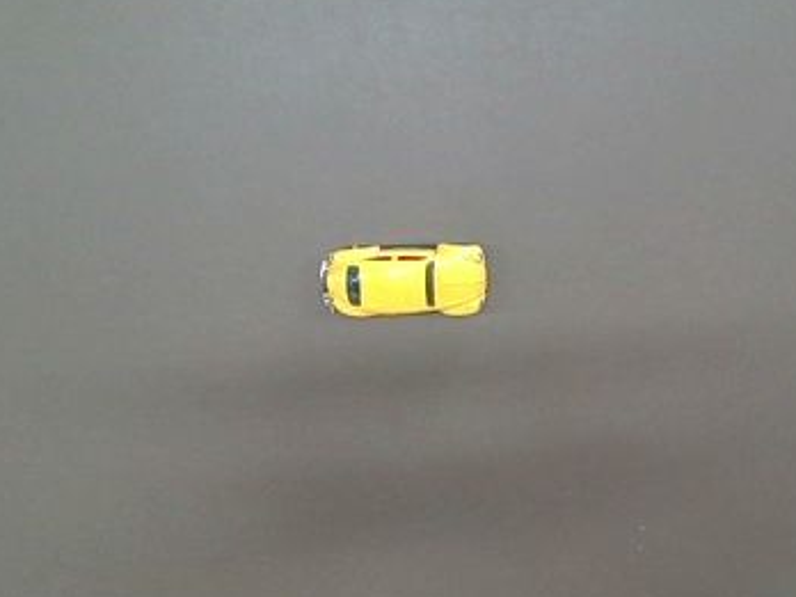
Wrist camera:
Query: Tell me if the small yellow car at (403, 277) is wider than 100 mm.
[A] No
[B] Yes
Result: A
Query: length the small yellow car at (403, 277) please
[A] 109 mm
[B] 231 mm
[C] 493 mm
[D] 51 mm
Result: A
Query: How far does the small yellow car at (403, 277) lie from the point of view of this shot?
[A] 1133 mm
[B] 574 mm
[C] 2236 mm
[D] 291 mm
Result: B
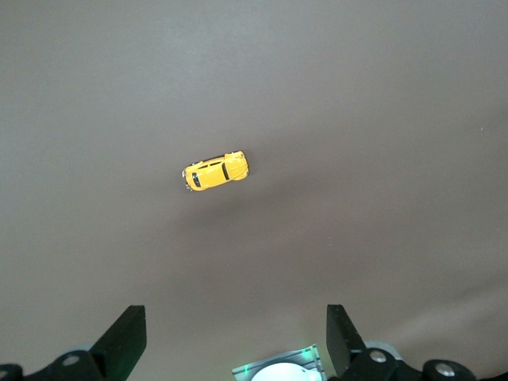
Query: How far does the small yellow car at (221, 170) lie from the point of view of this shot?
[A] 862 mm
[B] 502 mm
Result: B
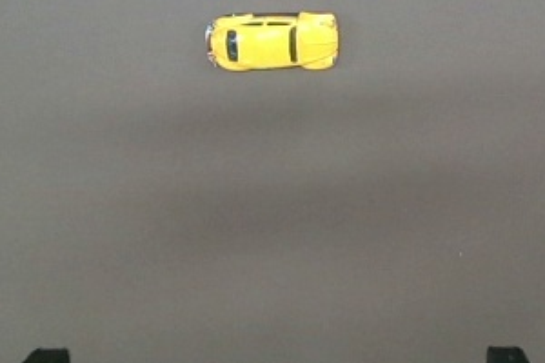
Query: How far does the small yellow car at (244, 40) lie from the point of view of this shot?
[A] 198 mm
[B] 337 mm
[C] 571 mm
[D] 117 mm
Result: C
